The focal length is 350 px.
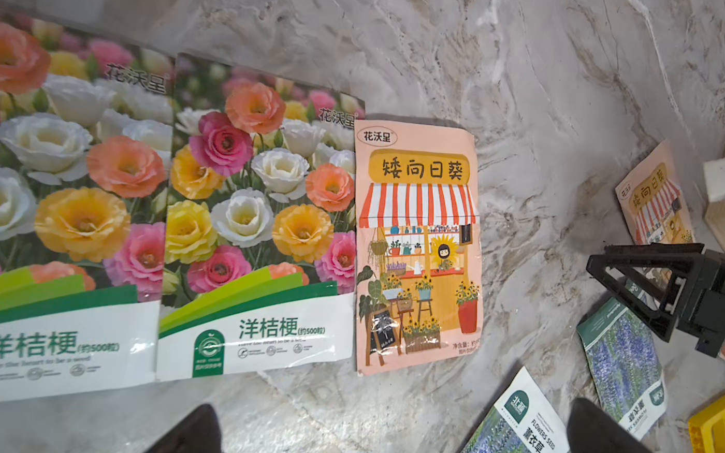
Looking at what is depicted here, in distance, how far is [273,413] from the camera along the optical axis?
23.1 cm

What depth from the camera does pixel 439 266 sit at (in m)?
0.27

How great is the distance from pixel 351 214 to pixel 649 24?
1.412 feet

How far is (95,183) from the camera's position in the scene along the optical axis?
0.20 metres

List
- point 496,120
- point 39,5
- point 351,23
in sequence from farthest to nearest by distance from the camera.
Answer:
point 496,120, point 351,23, point 39,5

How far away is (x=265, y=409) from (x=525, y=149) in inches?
11.19

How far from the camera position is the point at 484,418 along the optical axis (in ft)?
0.95

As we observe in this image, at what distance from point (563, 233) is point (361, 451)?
0.25 meters

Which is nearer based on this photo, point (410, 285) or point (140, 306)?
point (140, 306)

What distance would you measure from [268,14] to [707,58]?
57.0cm

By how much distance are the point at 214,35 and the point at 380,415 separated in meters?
0.26

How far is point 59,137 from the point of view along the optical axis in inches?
7.57

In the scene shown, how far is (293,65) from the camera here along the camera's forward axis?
0.23 metres

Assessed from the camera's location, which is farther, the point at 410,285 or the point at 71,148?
the point at 410,285

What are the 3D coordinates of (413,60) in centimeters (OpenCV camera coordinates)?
(4.1, -12.1, 26.7)

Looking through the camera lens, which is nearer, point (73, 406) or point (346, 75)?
point (73, 406)

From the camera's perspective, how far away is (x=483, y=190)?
0.957 ft

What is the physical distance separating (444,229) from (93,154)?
22.2cm

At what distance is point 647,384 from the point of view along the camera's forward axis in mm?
373

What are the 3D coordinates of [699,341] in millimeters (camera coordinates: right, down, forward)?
(254, 81, 239)

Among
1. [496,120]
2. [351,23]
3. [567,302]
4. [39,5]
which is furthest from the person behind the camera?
[567,302]

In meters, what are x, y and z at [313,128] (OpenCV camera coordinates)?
(-0.032, -0.062, 0.238)

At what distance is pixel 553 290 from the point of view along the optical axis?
0.32 metres
